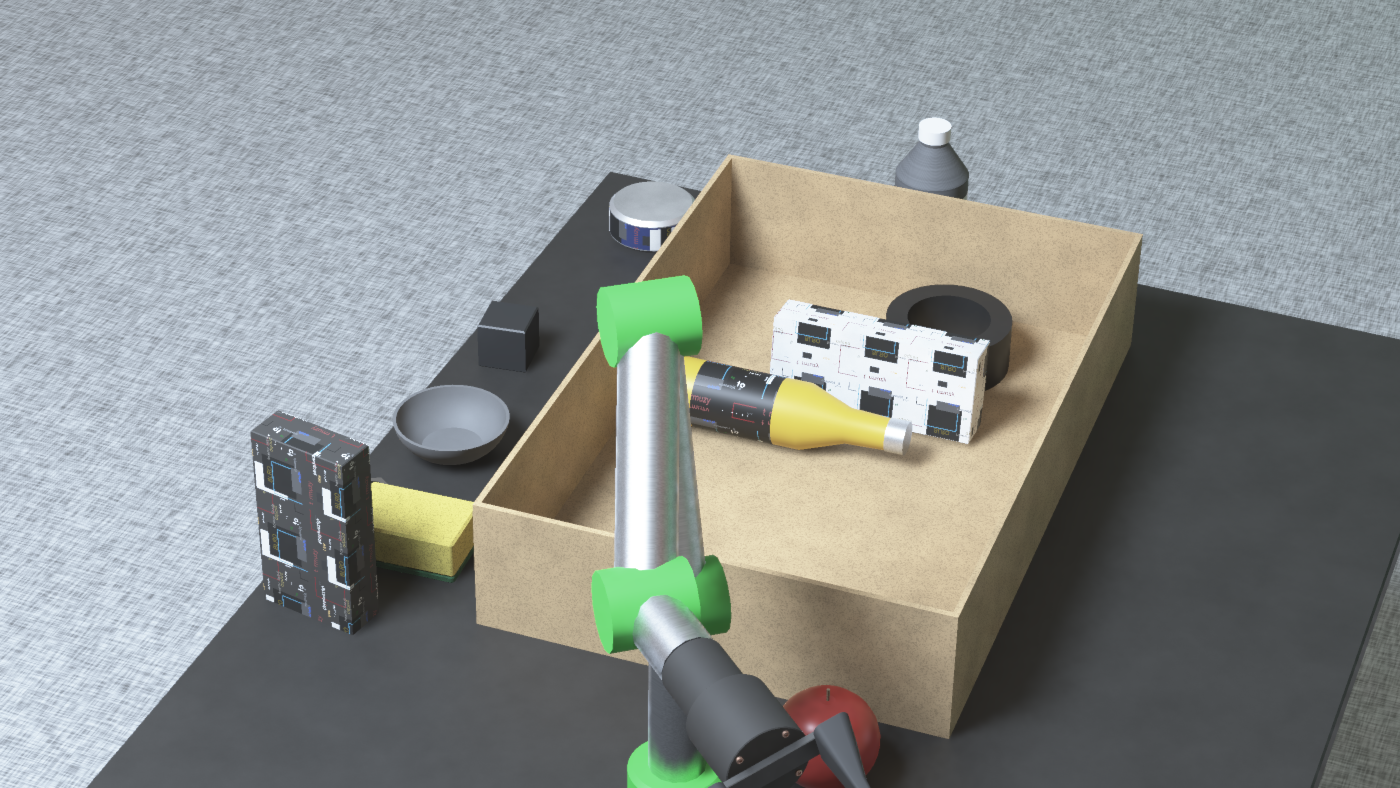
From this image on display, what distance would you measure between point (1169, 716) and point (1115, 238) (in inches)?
21.60

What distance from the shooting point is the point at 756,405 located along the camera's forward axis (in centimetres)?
266.5

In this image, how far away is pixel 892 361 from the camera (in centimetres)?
268.7

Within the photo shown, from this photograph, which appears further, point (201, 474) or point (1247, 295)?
point (1247, 295)

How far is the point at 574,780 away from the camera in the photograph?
7.653ft

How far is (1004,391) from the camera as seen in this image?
2.77 metres

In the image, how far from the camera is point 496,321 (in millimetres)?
2782

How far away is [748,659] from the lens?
7.896 feet

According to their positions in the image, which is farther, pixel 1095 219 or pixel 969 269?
pixel 1095 219

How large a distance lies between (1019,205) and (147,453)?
1275 mm

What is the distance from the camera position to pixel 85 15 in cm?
468.4

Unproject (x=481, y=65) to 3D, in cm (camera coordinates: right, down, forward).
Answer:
(-32.6, -49.0, 456.6)

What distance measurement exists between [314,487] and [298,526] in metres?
0.05

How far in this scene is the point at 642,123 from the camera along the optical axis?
4.42 meters

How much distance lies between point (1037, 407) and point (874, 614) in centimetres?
47.5

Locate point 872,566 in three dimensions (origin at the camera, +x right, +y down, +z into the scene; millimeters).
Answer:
(144, 144, 2554)

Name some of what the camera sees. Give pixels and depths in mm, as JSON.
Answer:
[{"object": "sponge", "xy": [421, 532], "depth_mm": 2524}, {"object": "can", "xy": [647, 214], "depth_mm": 2961}]

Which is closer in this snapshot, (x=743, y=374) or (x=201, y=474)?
(x=743, y=374)
